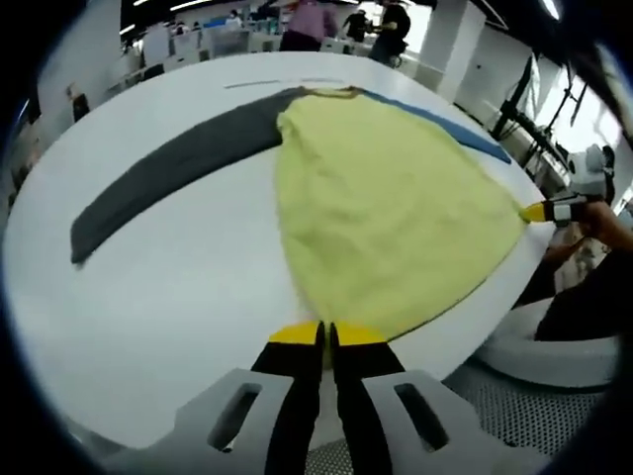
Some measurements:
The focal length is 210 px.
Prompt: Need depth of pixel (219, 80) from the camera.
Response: That's 0.379 m.

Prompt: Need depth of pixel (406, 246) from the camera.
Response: That's 0.164 m.

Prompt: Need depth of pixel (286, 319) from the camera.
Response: That's 0.128 m.

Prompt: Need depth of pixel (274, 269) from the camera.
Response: That's 0.146 m.

